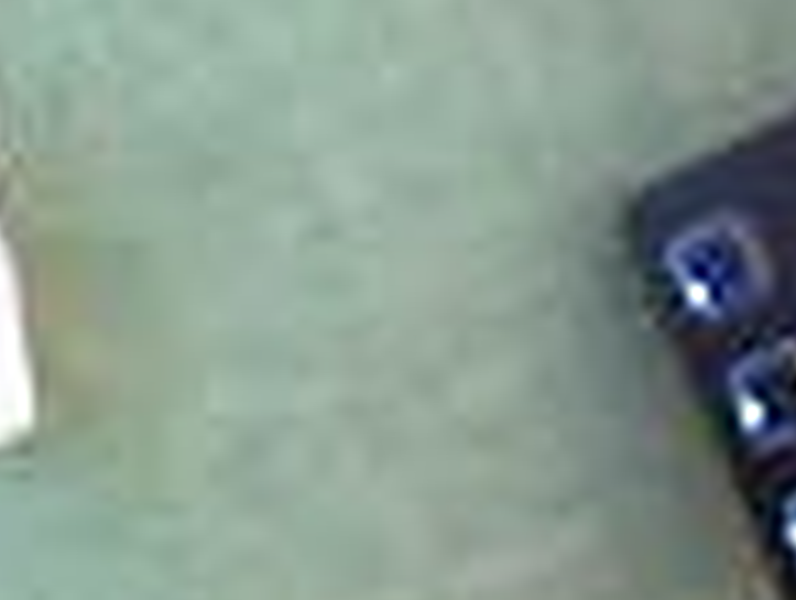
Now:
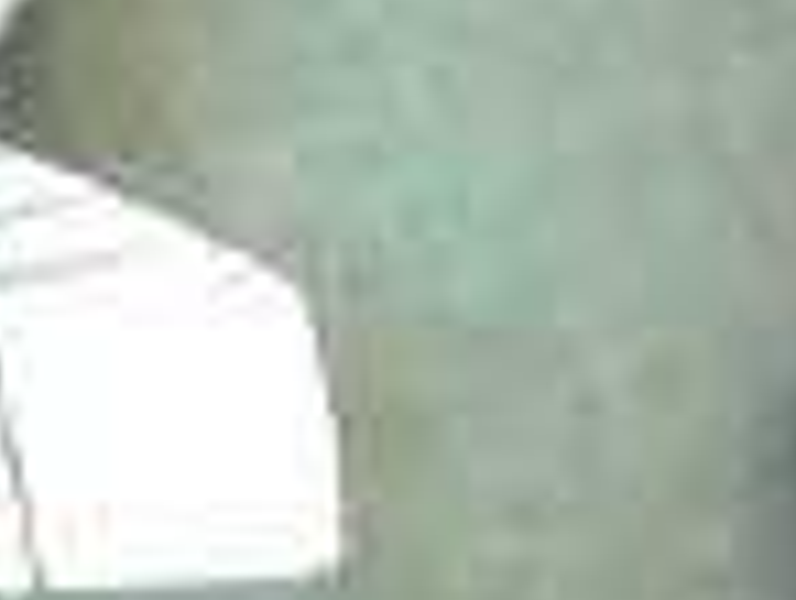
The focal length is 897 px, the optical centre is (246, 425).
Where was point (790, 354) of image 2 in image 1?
[574, 159]
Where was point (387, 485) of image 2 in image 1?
[99, 334]
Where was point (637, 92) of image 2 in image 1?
out of view
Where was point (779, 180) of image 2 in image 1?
out of view
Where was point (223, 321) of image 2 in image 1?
out of view
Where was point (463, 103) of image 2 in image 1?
out of view
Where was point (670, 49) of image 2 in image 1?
out of view
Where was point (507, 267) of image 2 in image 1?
[227, 75]
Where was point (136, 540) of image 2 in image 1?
out of view
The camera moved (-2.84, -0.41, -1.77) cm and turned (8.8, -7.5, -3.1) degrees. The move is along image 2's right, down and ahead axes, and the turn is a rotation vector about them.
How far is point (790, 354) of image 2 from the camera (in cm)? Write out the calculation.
Match in image 1: (574, 159)
Lens distortion: too large to triangulate
Depth ≈ 13.5 cm
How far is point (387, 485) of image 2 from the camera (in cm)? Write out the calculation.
Match in image 1: (99, 334)
Lens distortion: small
Corrected for the turn = (99, 334) rotated by (-8.8, 7.5, 3.1) degrees = (220, 468)
Disparity in x = 220 − 387 = -167 px
Pixels from centre = 220 − 246 = -26 px
Depth = (focal length × move right − pixels from centre × move ahead) ÷ disparity = (897 × (-2.84) − (-26) × (-1.77)) ÷ (-167) = (-2547.48 − 46.02) ÷ (-167) = -2593.5 ÷ (-167) = 15.5 cm
